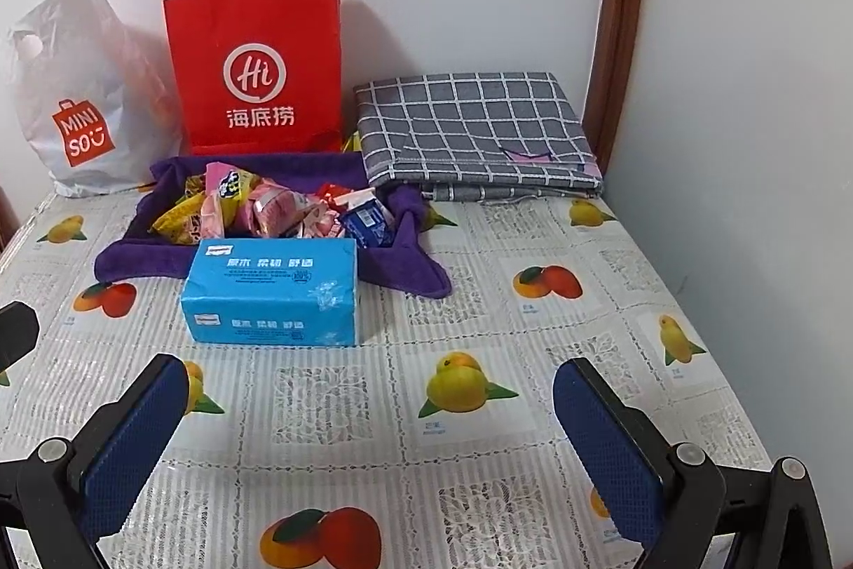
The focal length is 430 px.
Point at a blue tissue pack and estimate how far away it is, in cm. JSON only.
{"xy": [248, 290], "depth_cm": 35.3}
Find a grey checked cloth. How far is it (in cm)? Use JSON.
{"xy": [458, 135], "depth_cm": 59.6}
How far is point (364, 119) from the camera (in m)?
0.603
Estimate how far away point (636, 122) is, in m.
0.636
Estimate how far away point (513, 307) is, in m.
0.417
